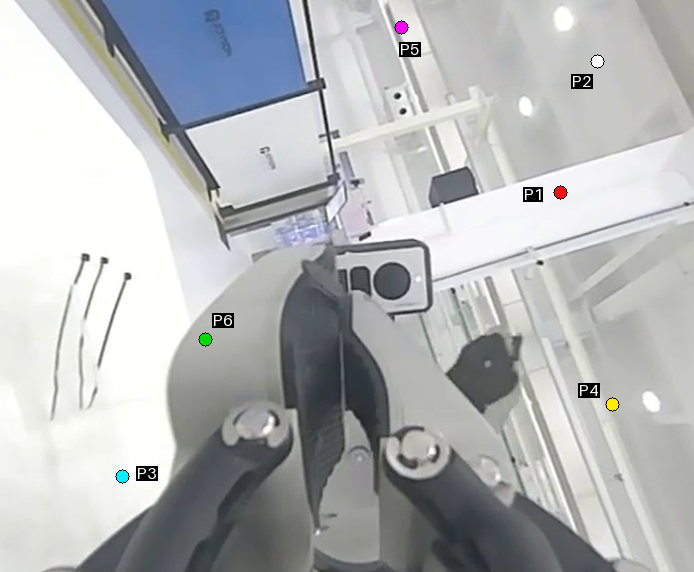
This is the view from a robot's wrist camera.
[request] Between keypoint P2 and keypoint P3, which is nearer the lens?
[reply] keypoint P3
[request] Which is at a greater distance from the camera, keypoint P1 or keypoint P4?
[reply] keypoint P4
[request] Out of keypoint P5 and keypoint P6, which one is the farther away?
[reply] keypoint P5
